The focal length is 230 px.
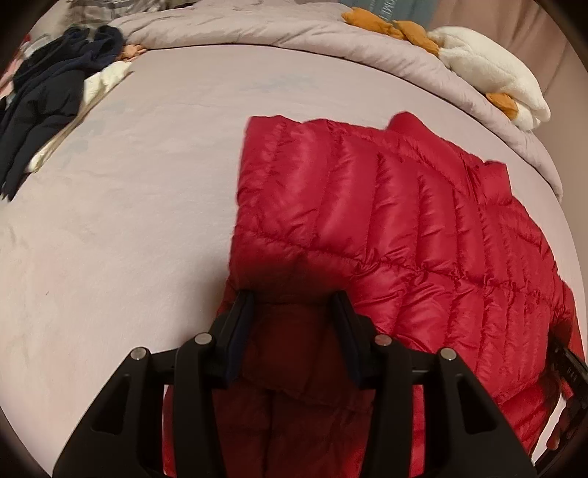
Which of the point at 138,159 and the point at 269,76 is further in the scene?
the point at 269,76

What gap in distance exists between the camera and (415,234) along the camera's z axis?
10.7 centimetres

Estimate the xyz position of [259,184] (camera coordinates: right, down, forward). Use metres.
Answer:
(-0.017, -0.028, 0.108)

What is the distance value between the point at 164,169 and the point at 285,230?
0.451 feet

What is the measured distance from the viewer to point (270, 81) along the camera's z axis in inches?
10.12

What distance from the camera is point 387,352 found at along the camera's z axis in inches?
2.54

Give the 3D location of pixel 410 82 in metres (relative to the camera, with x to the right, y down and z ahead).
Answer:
(0.261, -0.353, 0.363)

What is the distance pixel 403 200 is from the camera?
11.2 cm

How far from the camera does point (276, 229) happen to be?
0.338 feet

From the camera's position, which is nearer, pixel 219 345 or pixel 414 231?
pixel 219 345

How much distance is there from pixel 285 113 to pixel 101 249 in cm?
22.1

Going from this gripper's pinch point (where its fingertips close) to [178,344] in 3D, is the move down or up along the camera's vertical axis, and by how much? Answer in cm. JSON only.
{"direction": "down", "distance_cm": 2.7}

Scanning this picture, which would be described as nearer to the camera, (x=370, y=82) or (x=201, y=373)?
(x=201, y=373)

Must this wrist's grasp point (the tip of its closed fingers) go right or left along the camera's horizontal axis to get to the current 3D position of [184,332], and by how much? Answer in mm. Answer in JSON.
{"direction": "left", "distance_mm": 65}

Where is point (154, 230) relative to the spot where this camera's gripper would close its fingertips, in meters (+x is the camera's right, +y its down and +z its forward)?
(-0.100, -0.042, 0.010)

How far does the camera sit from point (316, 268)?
10.1 centimetres

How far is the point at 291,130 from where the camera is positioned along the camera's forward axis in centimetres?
11.6

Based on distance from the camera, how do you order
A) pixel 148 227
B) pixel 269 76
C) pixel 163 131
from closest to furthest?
1. pixel 148 227
2. pixel 163 131
3. pixel 269 76

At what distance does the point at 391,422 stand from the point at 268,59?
461 mm

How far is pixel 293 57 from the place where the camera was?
1.067 feet

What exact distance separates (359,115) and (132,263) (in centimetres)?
28.2

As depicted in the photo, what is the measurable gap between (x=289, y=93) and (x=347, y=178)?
0.208 m

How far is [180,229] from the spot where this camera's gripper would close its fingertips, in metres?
0.090

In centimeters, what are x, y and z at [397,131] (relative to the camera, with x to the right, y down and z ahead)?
(10.2, -10.8, 18.8)

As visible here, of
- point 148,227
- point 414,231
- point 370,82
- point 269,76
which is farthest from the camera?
point 370,82

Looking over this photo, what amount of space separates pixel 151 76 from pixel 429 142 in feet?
1.455

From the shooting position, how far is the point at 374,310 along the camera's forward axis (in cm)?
9.5
